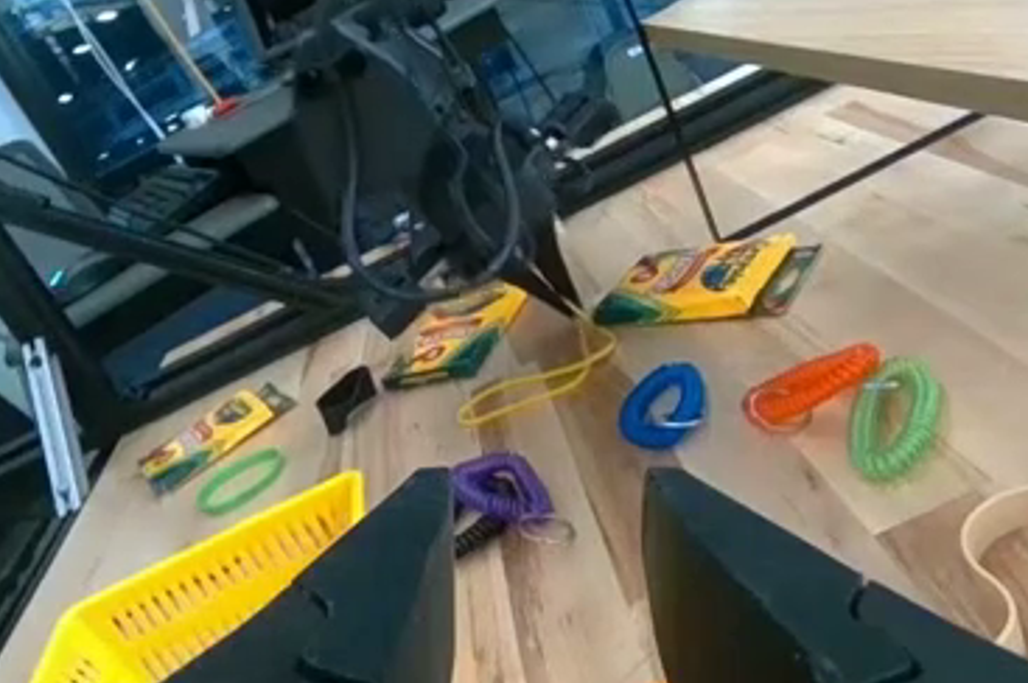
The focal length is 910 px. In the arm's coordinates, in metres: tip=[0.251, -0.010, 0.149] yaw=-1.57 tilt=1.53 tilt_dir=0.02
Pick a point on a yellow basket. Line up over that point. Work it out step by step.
Yellow basket: pixel (138, 628)
Going straight down, the gripper lands: below the picture
Error right in the picture ≈ -0.247 m
Error up in the picture ≈ 0.229 m
Picture right, in the arm's axes = (cos(yaw), sin(yaw)) = (cos(-1.57), sin(-1.57)) = (0.001, -1.000)
Picture up, in the arm's axes = (-sin(yaw), cos(yaw)) = (1.000, 0.001)
Move = error right × picture right + error up × picture up = -0.247 × (0.001, -1.000) + 0.229 × (1.000, 0.001) = (0.229, 0.247) m
Goal = tip + move = (0.251, -0.010) + (0.229, 0.247) = (0.480, 0.237) m
Distance to move = √(0.229² + 0.247²) = 0.337 m
Lined up before the move (within 0.02 m)? 0.337 ≥ 0.02, so no
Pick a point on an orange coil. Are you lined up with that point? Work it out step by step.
Orange coil: pixel (785, 398)
Going straight down, the gripper lands: below the picture
Error right in the picture ≈ 0.053 m
Error up in the picture ≈ 0.252 m
Picture right, in the arm's axes = (cos(yaw), sin(yaw)) = (cos(-1.57), sin(-1.57)) = (0.001, -1.000)
Picture up, in the arm's axes = (-sin(yaw), cos(yaw)) = (1.000, 0.001)
Move = error right × picture right + error up × picture up = 0.053 × (0.001, -1.000) + 0.252 × (1.000, 0.001) = (0.252, -0.053) m
Goal = tip + move = (0.251, -0.010) + (0.252, -0.053) = (0.503, -0.063) m
Distance to move = √(0.252² + (-0.053)²) = 0.258 m
Lined up (within 0.02 m)? 0.258 ≥ 0.02, so no
